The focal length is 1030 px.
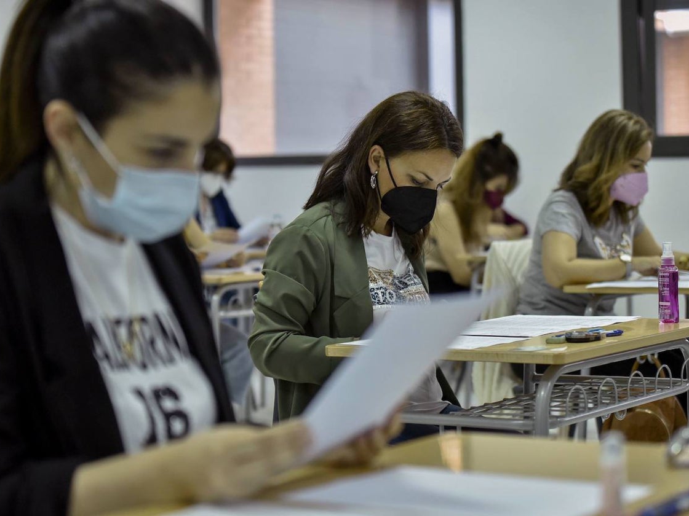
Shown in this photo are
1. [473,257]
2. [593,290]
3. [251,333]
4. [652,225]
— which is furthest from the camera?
[652,225]

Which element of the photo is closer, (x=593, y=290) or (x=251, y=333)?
(x=251, y=333)

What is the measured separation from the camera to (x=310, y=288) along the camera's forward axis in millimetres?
2160

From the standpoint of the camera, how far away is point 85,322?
111cm

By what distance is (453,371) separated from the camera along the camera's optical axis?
15.5 ft

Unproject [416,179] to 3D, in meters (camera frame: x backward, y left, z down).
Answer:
(-2.33, -0.16, -0.18)

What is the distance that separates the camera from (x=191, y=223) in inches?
180

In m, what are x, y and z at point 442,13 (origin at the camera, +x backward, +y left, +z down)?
(-6.27, -0.59, -1.49)

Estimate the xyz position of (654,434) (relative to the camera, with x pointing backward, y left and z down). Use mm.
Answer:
(-2724, -818, 466)

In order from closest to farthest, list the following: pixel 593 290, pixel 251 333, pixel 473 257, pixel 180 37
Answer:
1. pixel 180 37
2. pixel 251 333
3. pixel 593 290
4. pixel 473 257

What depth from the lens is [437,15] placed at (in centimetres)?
628

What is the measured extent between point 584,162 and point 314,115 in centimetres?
306

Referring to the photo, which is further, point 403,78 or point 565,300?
point 403,78

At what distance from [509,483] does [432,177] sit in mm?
1477

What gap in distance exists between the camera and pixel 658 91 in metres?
5.56

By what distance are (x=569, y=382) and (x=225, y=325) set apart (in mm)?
2160

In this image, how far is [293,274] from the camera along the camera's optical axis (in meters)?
2.15

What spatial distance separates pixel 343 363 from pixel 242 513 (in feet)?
3.91

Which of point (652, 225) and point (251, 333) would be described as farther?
point (652, 225)

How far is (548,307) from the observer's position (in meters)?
3.67

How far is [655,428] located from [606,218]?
122cm

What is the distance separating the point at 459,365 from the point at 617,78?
2105 millimetres

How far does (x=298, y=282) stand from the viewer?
2.14 meters
